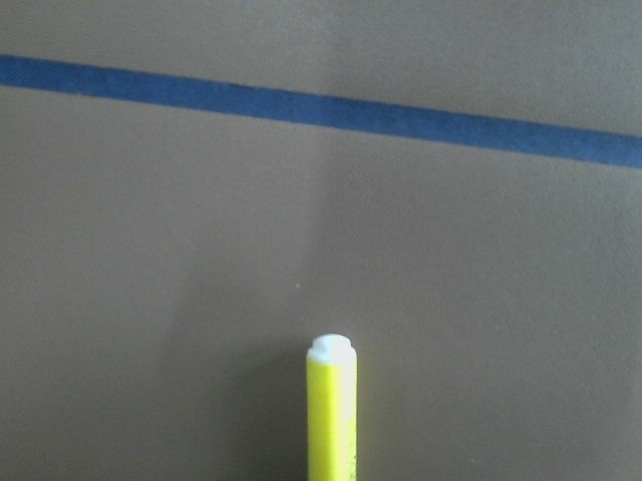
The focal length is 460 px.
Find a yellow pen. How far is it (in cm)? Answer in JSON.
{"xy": [331, 363], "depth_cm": 14.8}
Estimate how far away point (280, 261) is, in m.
0.16
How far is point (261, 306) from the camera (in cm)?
15.9
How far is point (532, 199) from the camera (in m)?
0.16
